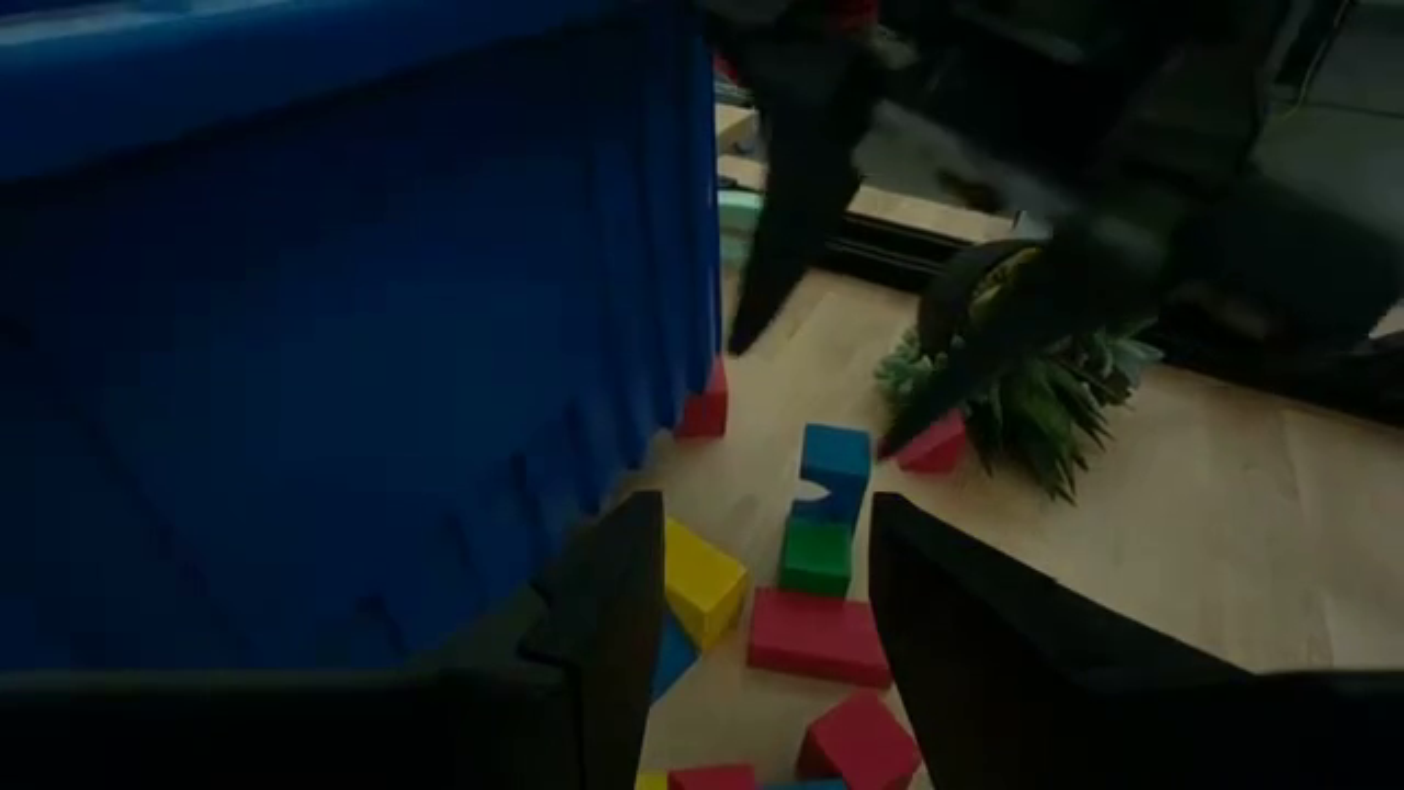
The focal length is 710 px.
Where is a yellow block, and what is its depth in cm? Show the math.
Position in the image: (705, 578)
Opposite edges: (674, 609), (714, 549)
Span in the image = √((714 − 674)² + (609 − 549)²) = 72 px
Physical span ≈ 3.0 cm
Depth = focal length × physical span ÷ span in the image = 710 × 3.0 ÷ 72 = 29.6 cm
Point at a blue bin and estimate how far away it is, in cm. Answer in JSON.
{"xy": [358, 205], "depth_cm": 15.1}
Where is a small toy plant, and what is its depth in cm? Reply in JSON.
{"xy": [1036, 418], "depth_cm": 37.2}
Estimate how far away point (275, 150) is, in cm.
13.0
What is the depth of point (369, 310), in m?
0.161
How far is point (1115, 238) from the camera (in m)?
0.164
